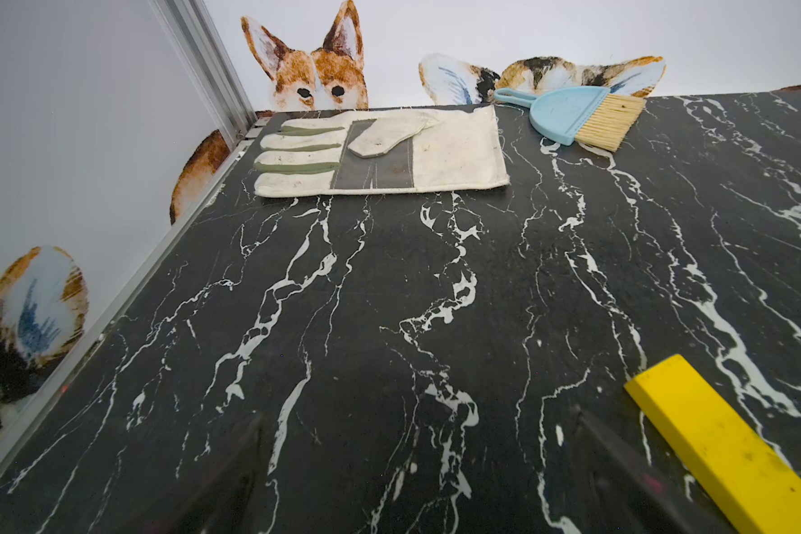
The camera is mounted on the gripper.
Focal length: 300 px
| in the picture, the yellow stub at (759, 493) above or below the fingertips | below |
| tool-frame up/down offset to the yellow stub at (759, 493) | down by 4.4 centimetres |
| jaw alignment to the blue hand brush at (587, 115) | right by 17.3 centimetres and up by 6.8 centimetres |
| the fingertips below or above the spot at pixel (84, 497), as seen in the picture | above |
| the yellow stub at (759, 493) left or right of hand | right |
